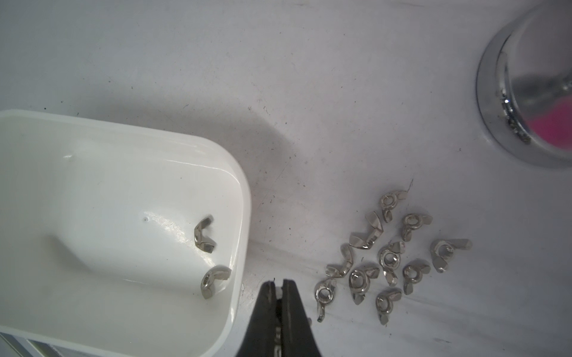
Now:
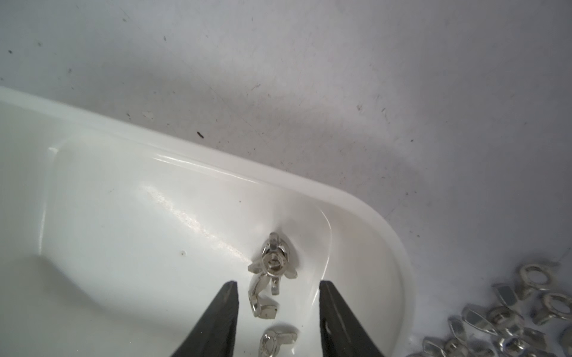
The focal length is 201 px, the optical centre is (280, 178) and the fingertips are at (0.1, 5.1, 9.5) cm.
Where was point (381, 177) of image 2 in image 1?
[271, 149]
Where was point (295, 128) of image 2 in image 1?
[212, 126]
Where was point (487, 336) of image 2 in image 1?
[374, 257]
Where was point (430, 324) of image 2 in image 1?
[329, 253]
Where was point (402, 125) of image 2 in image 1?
[278, 114]
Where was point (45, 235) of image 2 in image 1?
[56, 219]
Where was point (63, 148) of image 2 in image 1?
[73, 155]
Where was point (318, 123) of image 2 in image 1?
[226, 121]
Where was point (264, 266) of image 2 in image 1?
[201, 217]
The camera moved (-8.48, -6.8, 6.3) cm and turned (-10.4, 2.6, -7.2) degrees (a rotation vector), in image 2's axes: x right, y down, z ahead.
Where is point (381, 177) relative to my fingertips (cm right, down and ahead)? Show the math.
In image 1: (271, 149)
Lens distortion: small
Without the rotation = (271, 149) rotated by (10.4, -2.6, 7.2) degrees = (267, 109)
Shift in x = 267 - 381 = -114 px
Pixels from centre = 267 - 280 = -13 px
Depth = (focal length · move right - pixels from centre · move ahead) / shift = (201 · (-8.48) - (-13) · 6.3) / (-114) = (-1704.48 - (-81.9)) / (-114) = -1622.58 / (-114) = 14.2 cm
Right of the camera = (x - centre x) · depth / focal length = (381 - 280) · 14.2 / 201 = 7.1 cm
Down from the camera = (y - centre y) · depth / focal length = (177 - 178) · 14.2 / 201 = -0.1 cm
Offset = (right, down, depth) - fingertips = (7.1, -0.1, 14.2) - (0.1, 5.1, 9.5) = (7.0, -5.2, 4.7) cm
Would closing now pinch that exact spot? no
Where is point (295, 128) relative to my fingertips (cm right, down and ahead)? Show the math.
In image 1: (212, 126)
Lens distortion: small
Without the rotation = (212, 126) rotated by (10.4, -2.6, 7.2) degrees = (206, 74)
Shift in x = 206 - 295 = -89 px
Pixels from centre = 206 - 280 = -74 px
Depth = (focal length · move right - pixels from centre · move ahead) / shift = (201 · (-8.48) - (-74) · 6.3) / (-89) = (-1704.48 - (-466.2)) / (-89) = -1238.28 / (-89) = 13.9 cm
Right of the camera ≈ 1.1 cm
Down from the camera ≈ -3.2 cm
Offset = (right, down, depth) - fingertips = (1.1, -3.2, 13.9) - (0.1, 5.1, 9.5) = (1.0, -8.3, 4.4) cm
Would closing now pinch that exact spot? no
